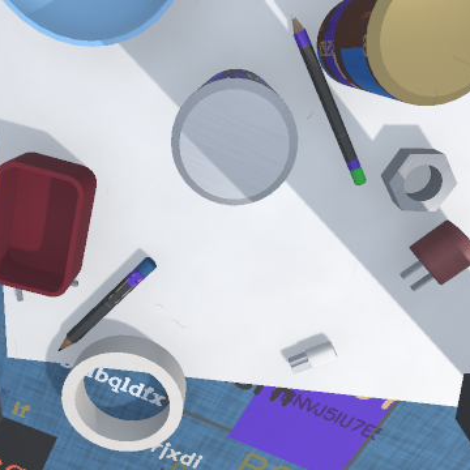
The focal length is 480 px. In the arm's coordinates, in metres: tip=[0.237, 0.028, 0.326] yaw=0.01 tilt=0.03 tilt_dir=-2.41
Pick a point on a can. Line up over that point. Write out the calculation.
Can: at (234, 139)
Spot straight below the gripper: (235, 161)
Gap right in the picture ≈ 0.000 m
Gap up in the picture ≈ 0.038 m
Picture right, in the arm's axes = (cos(yaw), sin(yaw)) = (cos(0.01), sin(0.01)) = (1.000, 0.010)
Picture up, in the arm's axes = (-sin(yaw), cos(yaw)) = (-0.010, 1.000)
Move = gap right × picture right + gap up × picture up = 0.000 × (1.000, 0.010) + 0.038 × (-0.010, 1.000) = (0.000, 0.038) m
Goal = tip + move = (0.237, 0.028) + (0.000, 0.038) = (0.237, 0.066) m
Distance to move = √(0.000² + 0.038²) = 0.038 m
Lined up before the move (within 0.02 m)? 0.038 ≥ 0.02, so no
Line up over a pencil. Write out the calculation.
Pencil: at (328, 102)
Spot straight below the gripper: (235, 161)
Gap right in the picture ≈ 0.060 m
Gap up in the picture ≈ 0.040 m
Picture right, in the arm's axes = (cos(yaw), sin(yaw)) = (cos(0.01), sin(0.01)) = (1.000, 0.010)
Picture up, in the arm's axes = (-sin(yaw), cos(yaw)) = (-0.010, 1.000)
Move = gap right × picture right + gap up × picture up = 0.060 × (1.000, 0.010) + 0.040 × (-0.010, 1.000) = (0.060, 0.041) m
Goal = tip + move = (0.237, 0.028) + (0.060, 0.041) = (0.297, 0.069) m
Distance to move = √(0.060² + 0.041²) = 0.073 m
Lined up before the move (within 0.02 m)? 0.073 ≥ 0.02, so no
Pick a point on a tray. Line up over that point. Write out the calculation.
Tray: at (39, 223)
Spot straight below the gripper: (235, 161)
Gap right in the picture ≈ -0.143 m
Gap up in the picture ≈ -0.046 m
Picture right, in the arm's axes = (cos(yaw), sin(yaw)) = (cos(0.01), sin(0.01)) = (1.000, 0.010)
Picture up, in the arm's axes = (-sin(yaw), cos(yaw)) = (-0.010, 1.000)
Move = gap right × picture right + gap up × picture up = -0.143 × (1.000, 0.010) + (-0.046) × (-0.010, 1.000) = (-0.143, -0.047) m
Goal = tip + move = (0.237, 0.028) + (-0.143, -0.047) = (0.094, -0.019) m
Distance to move = √((-0.143)² + (-0.047)²) = 0.151 m
Lined up before the move (within 0.02 m)? 0.151 ≥ 0.02, so no
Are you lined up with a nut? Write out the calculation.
Nut: at (435, 183)
Spot straight below the gripper: (235, 161)
Gap right in the picture ≈ 0.135 m
Gap up in the picture ≈ -0.013 m
Picture right, in the arm's axes = (cos(yaw), sin(yaw)) = (cos(0.01), sin(0.01)) = (1.000, 0.010)
Picture up, in the arm's axes = (-sin(yaw), cos(yaw)) = (-0.010, 1.000)
Move = gap right × picture right + gap up × picture up = 0.135 × (1.000, 0.010) + (-0.013) × (-0.010, 1.000) = (0.135, -0.012) m
Goal = tip + move = (0.237, 0.028) + (0.135, -0.012) = (0.372, 0.016) m
Distance to move = √(0.135² + (-0.012)²) = 0.136 m
Lined up (within 0.02 m)? 0.136 ≥ 0.02, so no
